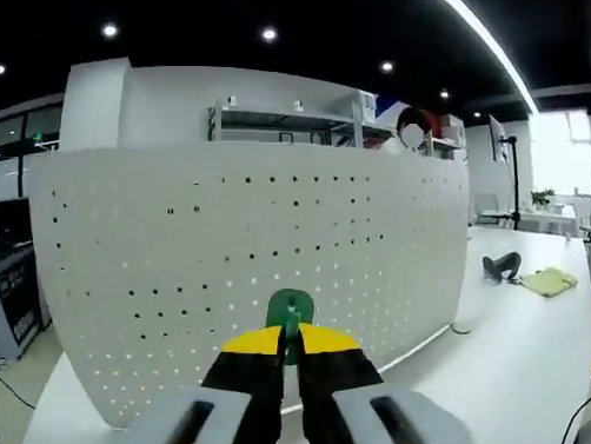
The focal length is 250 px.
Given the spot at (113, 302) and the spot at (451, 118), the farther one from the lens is the spot at (451, 118).
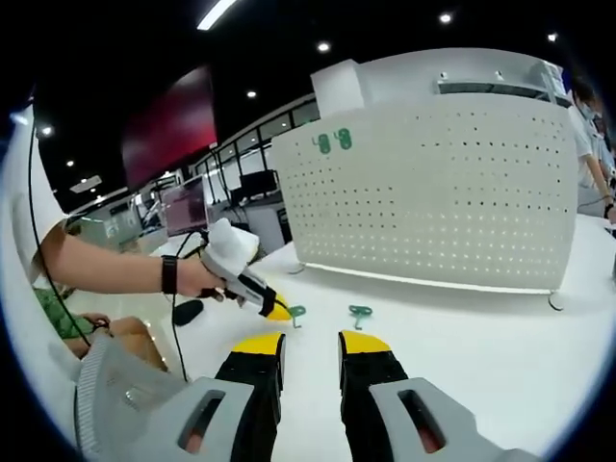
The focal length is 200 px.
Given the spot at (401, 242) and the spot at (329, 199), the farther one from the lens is the spot at (329, 199).
